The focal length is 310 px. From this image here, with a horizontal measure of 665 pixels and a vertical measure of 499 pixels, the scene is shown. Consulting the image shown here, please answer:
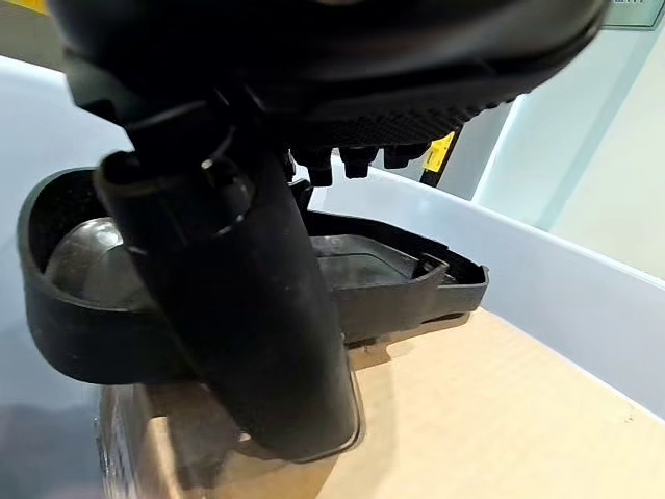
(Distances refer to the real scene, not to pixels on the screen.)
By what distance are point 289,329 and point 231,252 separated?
0.023m

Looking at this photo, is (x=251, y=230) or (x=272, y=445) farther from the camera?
(x=272, y=445)

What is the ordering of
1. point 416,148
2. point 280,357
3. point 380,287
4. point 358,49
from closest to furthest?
point 358,49
point 280,357
point 416,148
point 380,287

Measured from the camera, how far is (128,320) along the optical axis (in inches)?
3.28

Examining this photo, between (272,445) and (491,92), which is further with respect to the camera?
(272,445)

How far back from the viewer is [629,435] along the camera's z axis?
164 mm

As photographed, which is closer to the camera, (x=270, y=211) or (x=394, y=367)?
(x=270, y=211)

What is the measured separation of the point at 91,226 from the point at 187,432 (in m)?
0.104

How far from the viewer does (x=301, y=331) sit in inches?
2.88

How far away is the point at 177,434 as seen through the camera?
9.1cm

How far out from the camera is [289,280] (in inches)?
2.72

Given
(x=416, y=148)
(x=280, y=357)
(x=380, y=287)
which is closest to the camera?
(x=280, y=357)

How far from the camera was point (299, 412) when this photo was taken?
82 mm

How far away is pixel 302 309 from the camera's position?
72mm

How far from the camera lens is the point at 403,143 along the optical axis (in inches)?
2.98

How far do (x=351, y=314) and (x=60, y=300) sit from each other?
91 millimetres

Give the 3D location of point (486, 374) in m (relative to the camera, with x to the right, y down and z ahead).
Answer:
(0.085, 0.069, 0.173)

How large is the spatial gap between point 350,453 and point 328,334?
0.199 feet

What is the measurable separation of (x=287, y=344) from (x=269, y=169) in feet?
0.128

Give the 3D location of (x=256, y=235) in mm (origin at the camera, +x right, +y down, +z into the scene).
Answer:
(-15, -3, 63)

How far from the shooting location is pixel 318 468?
9.9cm

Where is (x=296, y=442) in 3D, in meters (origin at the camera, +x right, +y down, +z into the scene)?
(-0.010, 0.054, 0.087)

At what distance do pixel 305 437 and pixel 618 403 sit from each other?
8.21 inches
